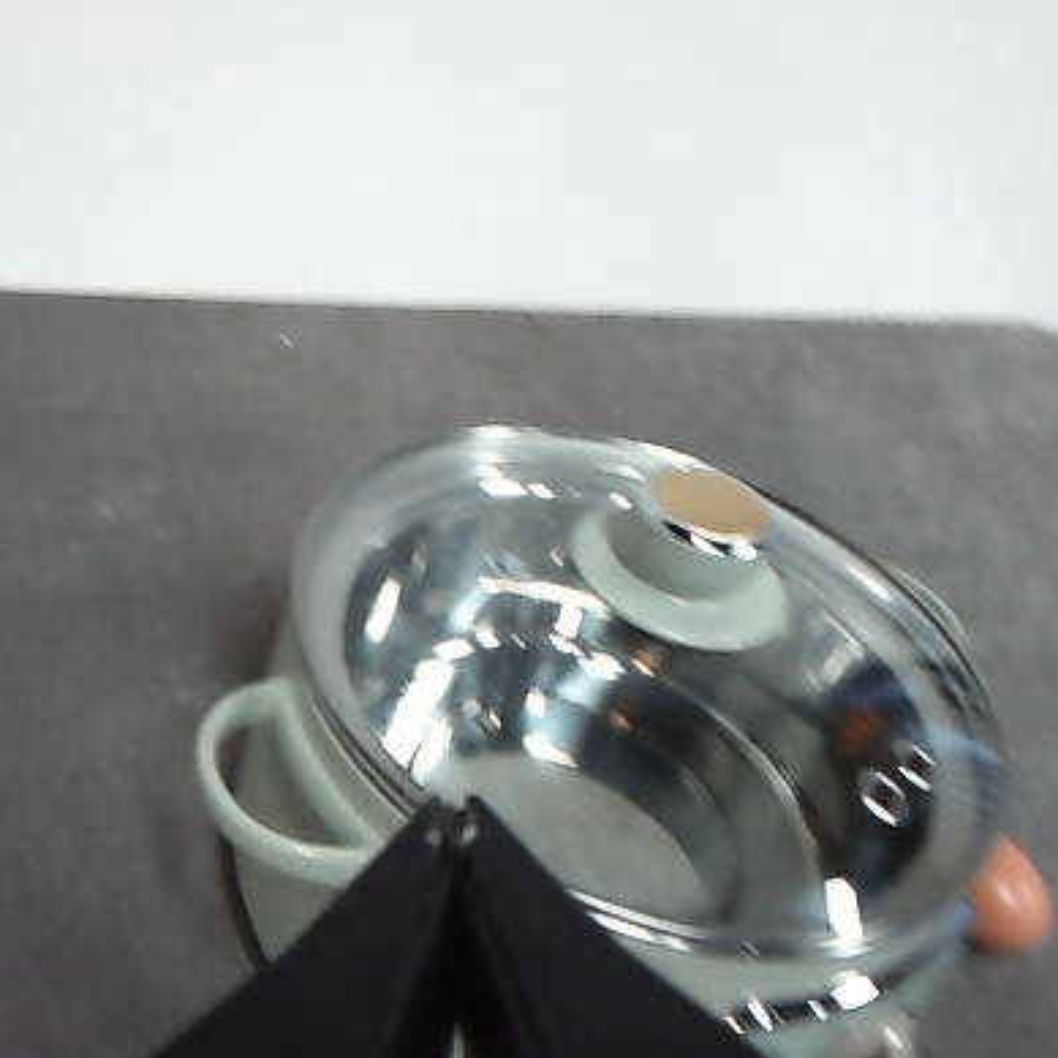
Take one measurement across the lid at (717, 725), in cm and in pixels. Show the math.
True span ≈ 23.5 cm
Endpoints: (324, 503), (972, 870)
Span in the image = √((972 - 324)² + (870 - 503)²) = 745 px
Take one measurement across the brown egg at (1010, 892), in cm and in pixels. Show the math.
True span ≈ 4.5 cm
Endpoints: (1007, 841), (1014, 949)
Span in the image = √((1014 - 1007)² + (949 - 841)²) = 108 px
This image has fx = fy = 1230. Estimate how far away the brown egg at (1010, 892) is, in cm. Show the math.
Distance from the camera = focal length · true span / span in the image = 1230 · 4.5 / 108 = 51.2 cm
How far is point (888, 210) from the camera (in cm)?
100.5
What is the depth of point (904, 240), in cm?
103.8
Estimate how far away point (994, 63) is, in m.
0.936
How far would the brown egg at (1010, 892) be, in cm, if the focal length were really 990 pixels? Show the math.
Distance from the camera = focal length · true span / span in the image = 990 · 4.5 / 108 = 41.2 cm
